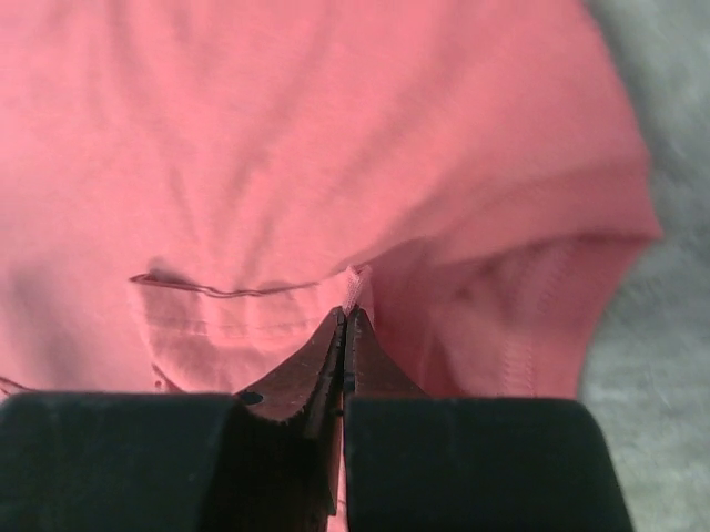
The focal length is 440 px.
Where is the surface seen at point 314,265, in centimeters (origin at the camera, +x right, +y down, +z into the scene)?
(-2.1, 0.1, 18.4)

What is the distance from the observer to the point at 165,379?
0.23 meters

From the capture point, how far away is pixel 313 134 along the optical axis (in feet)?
0.54

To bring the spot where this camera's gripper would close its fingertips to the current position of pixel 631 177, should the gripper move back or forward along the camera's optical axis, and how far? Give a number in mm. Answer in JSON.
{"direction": "back", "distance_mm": 33}

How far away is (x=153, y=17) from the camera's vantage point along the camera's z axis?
18.2 cm

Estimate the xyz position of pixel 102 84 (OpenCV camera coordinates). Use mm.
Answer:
(-128, -88, 212)

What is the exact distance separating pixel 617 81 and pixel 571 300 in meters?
0.06

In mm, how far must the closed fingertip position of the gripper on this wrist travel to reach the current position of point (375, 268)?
26

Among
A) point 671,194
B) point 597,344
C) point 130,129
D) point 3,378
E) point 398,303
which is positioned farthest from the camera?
point 3,378

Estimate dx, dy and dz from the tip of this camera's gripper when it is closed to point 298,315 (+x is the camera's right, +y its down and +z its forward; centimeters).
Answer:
(-2.4, 0.5, 4.5)

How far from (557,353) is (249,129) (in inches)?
5.65

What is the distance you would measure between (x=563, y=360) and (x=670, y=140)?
0.07 m

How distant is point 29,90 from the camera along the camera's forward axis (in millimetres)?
242

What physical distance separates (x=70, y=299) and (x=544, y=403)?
0.34 metres

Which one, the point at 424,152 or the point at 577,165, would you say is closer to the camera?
the point at 577,165

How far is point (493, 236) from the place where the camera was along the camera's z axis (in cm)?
13.9

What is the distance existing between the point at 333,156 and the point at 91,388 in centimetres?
29.2

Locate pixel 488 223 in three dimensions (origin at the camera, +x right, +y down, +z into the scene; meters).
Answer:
(0.040, -0.013, 0.139)

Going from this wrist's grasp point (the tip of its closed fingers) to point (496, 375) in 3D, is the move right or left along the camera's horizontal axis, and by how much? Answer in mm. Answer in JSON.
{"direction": "right", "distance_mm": 53}

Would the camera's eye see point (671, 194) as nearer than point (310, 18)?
Yes

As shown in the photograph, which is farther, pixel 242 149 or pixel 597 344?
pixel 242 149

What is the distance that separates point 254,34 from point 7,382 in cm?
44.2

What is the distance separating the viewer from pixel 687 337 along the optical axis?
0.13 m

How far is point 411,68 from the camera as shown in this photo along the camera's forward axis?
0.14 metres

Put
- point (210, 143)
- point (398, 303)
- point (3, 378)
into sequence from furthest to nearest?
point (3, 378) → point (210, 143) → point (398, 303)

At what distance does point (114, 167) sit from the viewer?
228 millimetres

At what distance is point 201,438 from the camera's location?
0.03m
